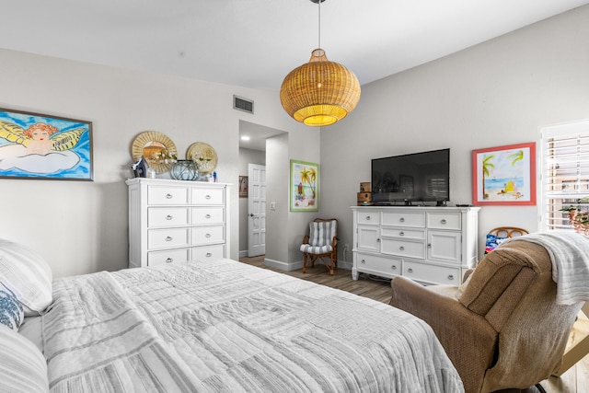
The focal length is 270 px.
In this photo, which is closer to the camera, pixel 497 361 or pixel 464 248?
pixel 497 361

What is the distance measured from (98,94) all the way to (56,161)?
2.63ft

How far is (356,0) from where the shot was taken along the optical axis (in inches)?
87.2

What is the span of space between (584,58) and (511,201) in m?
1.51

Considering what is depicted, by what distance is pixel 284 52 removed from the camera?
9.69 feet

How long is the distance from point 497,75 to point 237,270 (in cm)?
361

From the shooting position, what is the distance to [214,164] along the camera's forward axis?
3643mm

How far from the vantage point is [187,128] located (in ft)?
11.3

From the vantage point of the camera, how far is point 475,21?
8.96 ft

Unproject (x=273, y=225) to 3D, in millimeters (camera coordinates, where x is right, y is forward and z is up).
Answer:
(-363, 4777, -500)

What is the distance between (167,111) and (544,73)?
4.19 m

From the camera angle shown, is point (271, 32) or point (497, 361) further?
point (271, 32)

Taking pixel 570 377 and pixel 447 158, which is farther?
pixel 447 158

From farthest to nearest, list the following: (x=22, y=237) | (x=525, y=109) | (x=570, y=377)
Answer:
(x=525, y=109)
(x=22, y=237)
(x=570, y=377)

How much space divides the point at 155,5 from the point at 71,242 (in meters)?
2.30

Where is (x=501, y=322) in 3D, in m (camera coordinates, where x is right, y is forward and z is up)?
(0.99, 1.31, -0.60)

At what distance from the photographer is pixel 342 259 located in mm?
4676

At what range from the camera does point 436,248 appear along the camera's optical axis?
10.6 feet

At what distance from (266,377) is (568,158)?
11.9 feet

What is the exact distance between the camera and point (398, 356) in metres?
0.89

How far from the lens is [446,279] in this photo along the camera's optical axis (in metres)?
3.14

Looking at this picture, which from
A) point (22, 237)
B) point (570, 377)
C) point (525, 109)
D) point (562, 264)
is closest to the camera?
point (562, 264)

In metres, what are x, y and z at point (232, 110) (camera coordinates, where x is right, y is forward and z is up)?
(-0.87, 3.84, 1.21)
